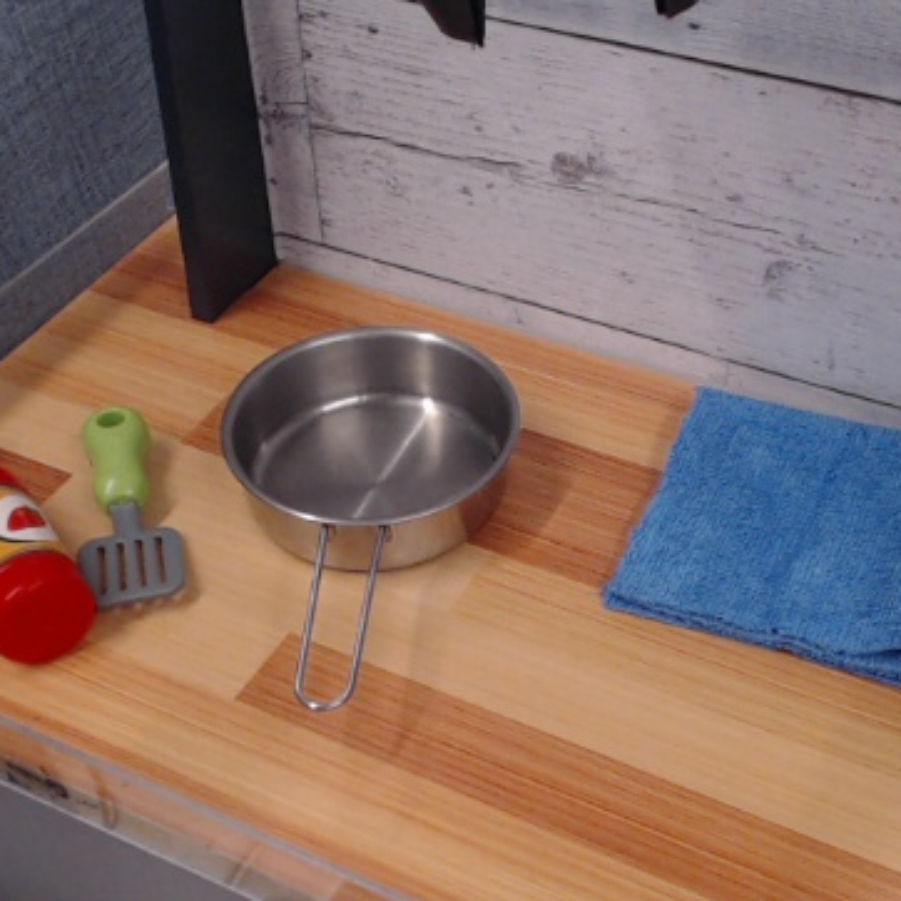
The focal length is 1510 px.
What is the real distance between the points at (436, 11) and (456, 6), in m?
0.005
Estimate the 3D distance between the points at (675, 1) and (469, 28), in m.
0.055
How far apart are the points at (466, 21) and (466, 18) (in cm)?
0.1
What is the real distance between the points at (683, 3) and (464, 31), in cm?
5.8
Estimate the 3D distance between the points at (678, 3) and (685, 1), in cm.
0.2
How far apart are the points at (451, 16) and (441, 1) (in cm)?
0.9
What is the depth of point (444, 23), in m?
0.397
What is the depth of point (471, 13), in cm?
39.3
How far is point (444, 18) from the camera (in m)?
0.394
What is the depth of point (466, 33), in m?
0.404
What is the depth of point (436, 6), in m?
0.387
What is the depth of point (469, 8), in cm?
39.0
